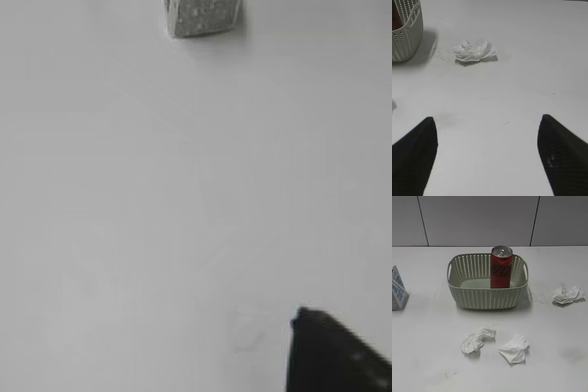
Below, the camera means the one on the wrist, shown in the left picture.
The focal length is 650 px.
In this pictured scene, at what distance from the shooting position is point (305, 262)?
35.8cm

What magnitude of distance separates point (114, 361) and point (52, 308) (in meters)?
0.043

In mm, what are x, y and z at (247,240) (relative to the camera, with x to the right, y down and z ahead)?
(28, 24, 360)

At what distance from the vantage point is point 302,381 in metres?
0.113

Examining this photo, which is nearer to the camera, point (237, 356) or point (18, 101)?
point (237, 356)

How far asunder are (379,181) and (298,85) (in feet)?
0.241

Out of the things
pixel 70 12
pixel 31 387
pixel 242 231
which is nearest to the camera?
pixel 31 387

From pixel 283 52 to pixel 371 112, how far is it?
0.207ft

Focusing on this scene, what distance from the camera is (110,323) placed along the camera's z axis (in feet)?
1.102

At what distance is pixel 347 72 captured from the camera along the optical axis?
406 millimetres

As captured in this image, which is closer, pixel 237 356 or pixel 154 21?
pixel 237 356

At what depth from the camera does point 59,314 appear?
335 mm

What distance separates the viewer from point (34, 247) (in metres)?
0.348

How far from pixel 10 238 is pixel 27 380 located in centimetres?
7.6

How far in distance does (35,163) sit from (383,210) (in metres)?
0.195

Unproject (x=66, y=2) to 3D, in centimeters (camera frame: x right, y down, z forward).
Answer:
(-8.3, -12.5, 41.3)

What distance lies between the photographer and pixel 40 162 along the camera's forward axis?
36.8 cm

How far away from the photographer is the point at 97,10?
412mm

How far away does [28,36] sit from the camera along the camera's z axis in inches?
15.77

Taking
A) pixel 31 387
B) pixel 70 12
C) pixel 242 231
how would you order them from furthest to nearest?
pixel 70 12
pixel 242 231
pixel 31 387

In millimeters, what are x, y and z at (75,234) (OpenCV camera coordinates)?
(-66, 21, 353)

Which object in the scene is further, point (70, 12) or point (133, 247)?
point (70, 12)

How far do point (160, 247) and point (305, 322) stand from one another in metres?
0.243
